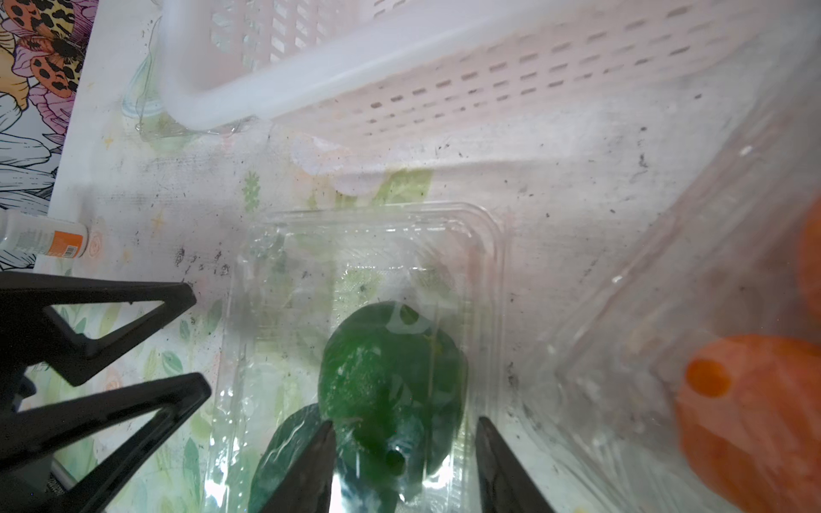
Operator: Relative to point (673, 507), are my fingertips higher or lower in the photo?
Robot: Higher.
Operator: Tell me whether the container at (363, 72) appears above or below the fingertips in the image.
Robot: Above.
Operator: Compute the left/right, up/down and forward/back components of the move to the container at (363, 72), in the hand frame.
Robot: Left: 13 mm; up: 98 mm; forward: 43 mm.
